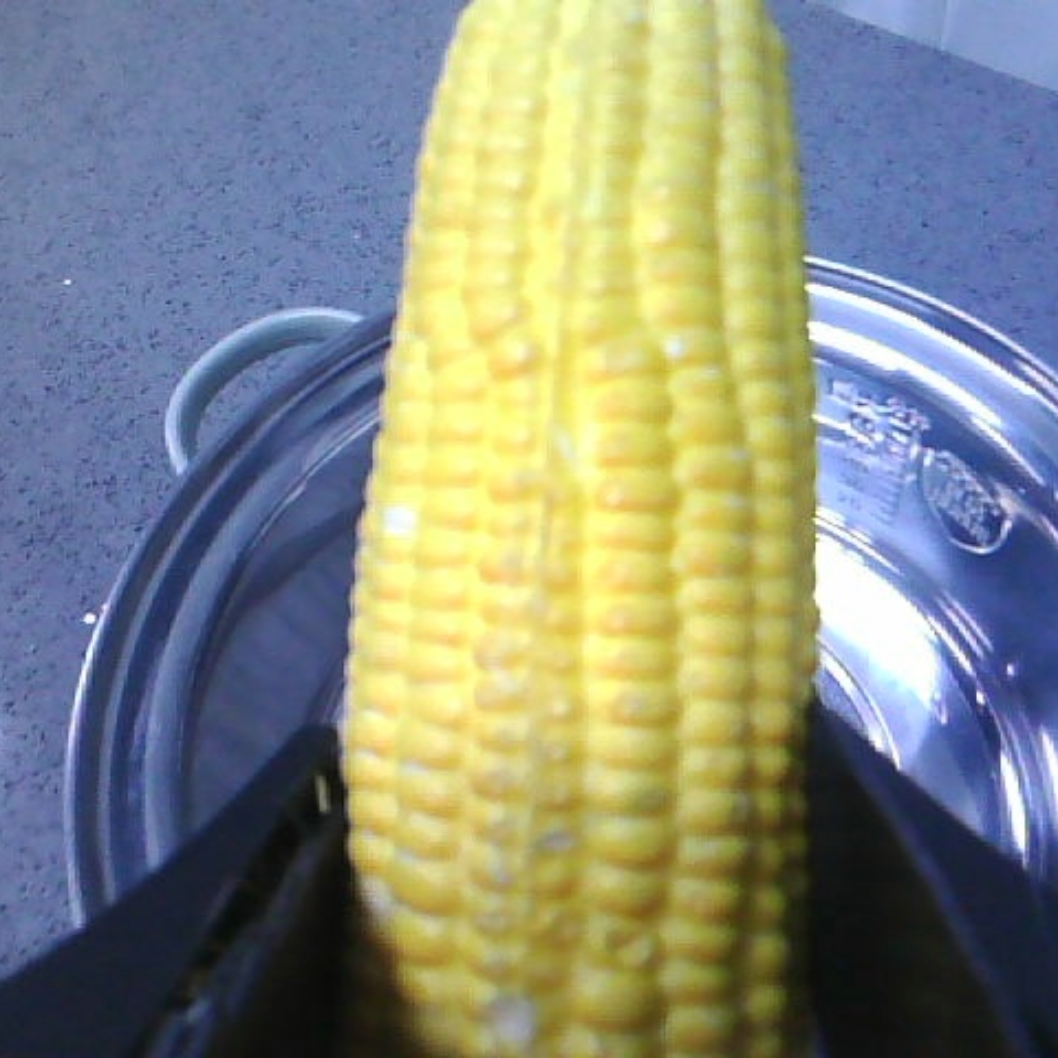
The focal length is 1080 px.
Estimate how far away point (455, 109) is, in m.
0.110
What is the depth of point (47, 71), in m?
0.628
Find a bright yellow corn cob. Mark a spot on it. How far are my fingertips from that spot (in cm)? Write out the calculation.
Where the fingertips would meet: at (574, 801), depth: about 11.7 cm
Bright yellow corn cob: at (585, 618), depth: about 9.2 cm
Ahead = object depth - fingertip depth = 9.2 - 11.7 = -2.5 cm
Right of the fingertips: about 0.0 cm
Down from the fingertips: about -2.2 cm
Straight-line distance = sqrt(ahead^2 + right^2 + down^2) = sqrt((-2.5)^2 + 0.0^2 + (-2.2)^2) = 3.3 cm
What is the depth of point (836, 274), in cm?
26.9
